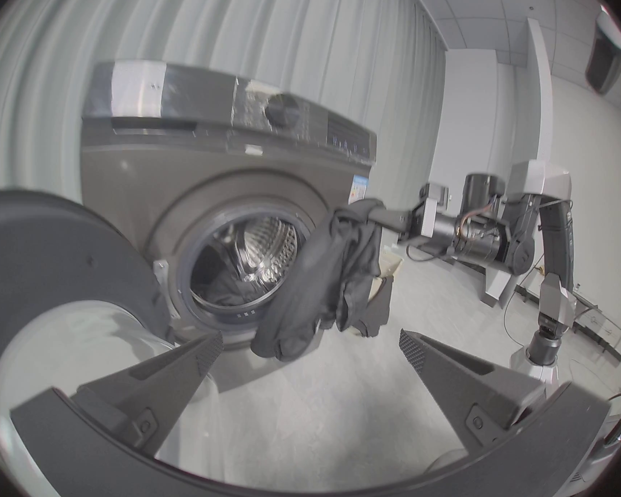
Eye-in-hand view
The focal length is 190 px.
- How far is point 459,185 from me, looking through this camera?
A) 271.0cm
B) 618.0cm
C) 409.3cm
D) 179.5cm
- D) 179.5cm
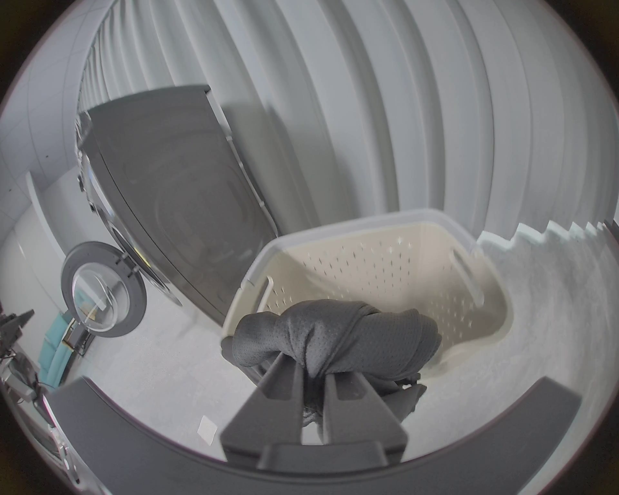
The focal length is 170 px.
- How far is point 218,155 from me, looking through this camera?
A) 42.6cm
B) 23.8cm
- A) 42.6cm
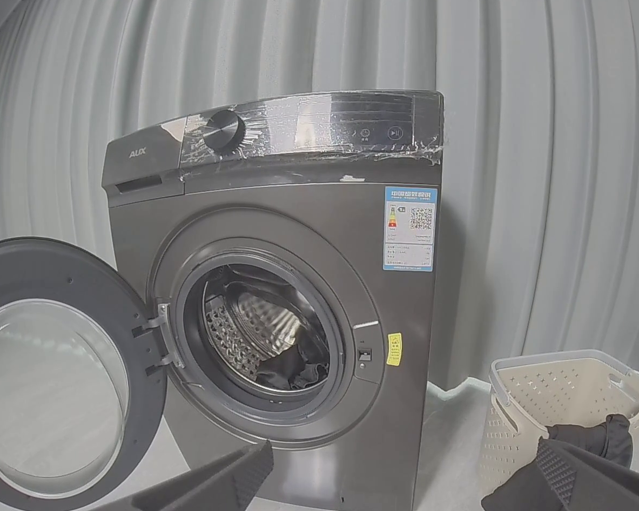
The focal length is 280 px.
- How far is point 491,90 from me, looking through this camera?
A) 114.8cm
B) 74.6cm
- B) 74.6cm
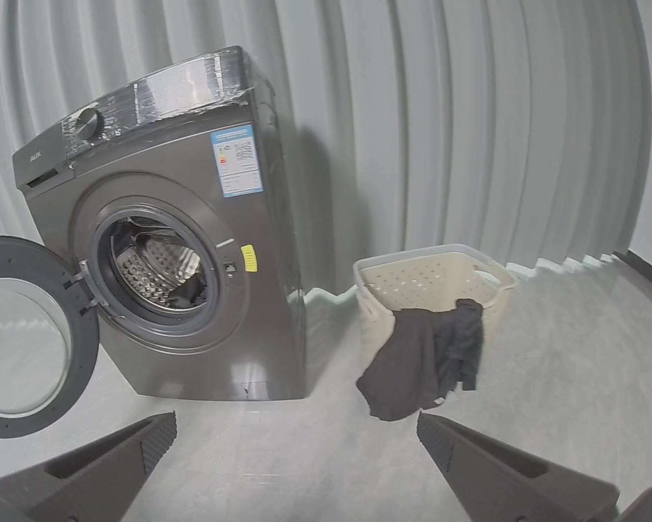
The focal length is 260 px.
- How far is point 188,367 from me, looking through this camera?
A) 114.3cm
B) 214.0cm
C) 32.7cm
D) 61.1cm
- D) 61.1cm
